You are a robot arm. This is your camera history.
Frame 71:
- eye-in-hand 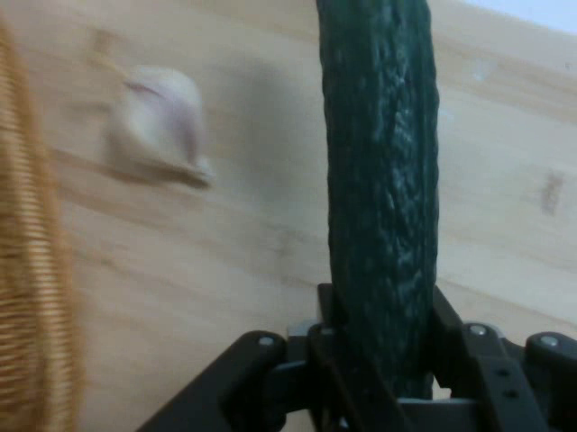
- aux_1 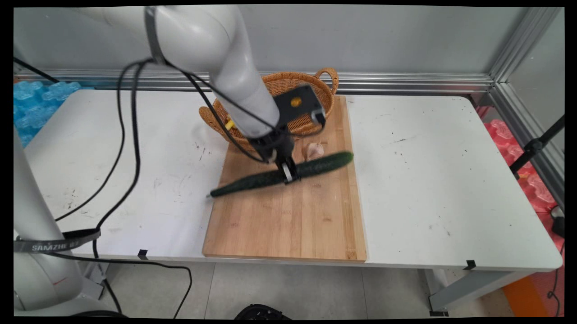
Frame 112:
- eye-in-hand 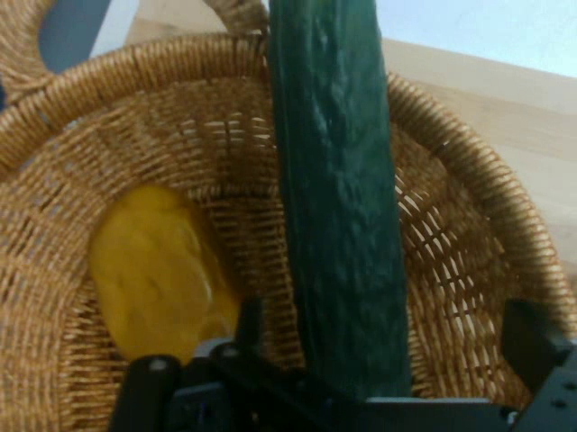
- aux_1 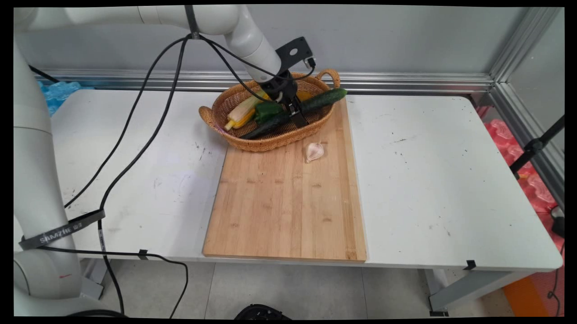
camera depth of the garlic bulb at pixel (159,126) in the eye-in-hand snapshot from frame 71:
24.9 cm.
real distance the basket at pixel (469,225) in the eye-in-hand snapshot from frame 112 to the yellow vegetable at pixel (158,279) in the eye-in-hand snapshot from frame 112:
12.6 cm.
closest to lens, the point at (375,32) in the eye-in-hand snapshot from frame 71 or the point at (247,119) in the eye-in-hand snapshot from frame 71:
The point at (375,32) in the eye-in-hand snapshot from frame 71.
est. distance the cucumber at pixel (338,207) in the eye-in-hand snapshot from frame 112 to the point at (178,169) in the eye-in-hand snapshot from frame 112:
12.8 cm.
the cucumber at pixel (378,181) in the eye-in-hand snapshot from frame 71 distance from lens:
14.7 cm.
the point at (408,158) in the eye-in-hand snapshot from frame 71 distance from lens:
14.7 cm.
